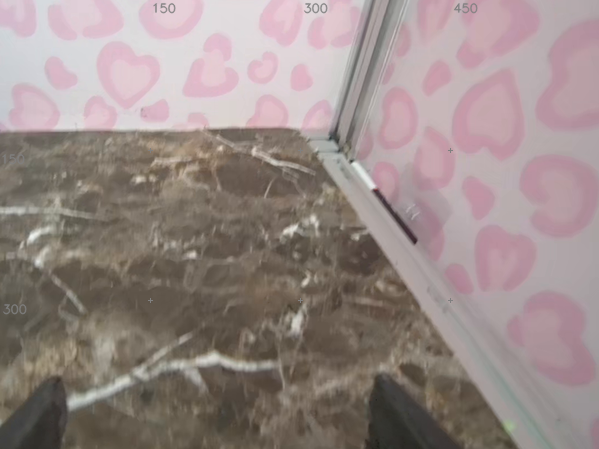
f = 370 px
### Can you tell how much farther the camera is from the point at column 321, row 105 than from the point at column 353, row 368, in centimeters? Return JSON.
{"answer_cm": 25.8}

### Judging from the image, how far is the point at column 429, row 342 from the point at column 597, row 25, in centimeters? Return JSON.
{"answer_cm": 23.4}

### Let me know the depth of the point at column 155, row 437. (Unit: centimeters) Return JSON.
{"answer_cm": 20.0}

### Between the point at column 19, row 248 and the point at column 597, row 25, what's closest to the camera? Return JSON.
{"answer": "point at column 19, row 248"}

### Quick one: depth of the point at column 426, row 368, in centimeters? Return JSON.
{"answer_cm": 28.3}

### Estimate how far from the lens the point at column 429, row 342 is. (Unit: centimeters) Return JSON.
{"answer_cm": 29.9}

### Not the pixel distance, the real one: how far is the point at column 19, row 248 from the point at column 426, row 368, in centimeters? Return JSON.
{"answer_cm": 30.8}

